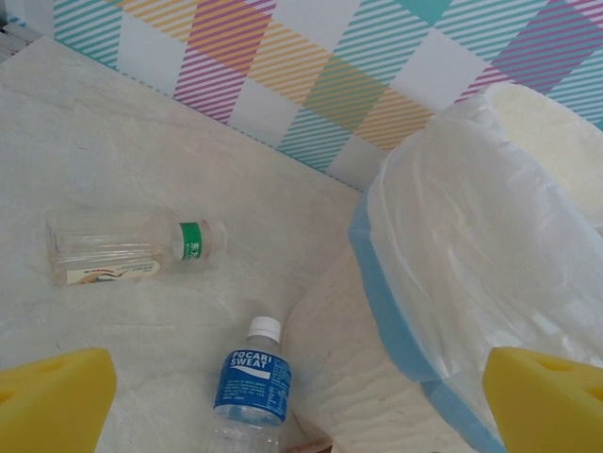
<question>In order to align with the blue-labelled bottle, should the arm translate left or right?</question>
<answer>left</answer>
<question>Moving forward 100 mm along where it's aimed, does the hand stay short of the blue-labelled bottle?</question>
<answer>Yes</answer>
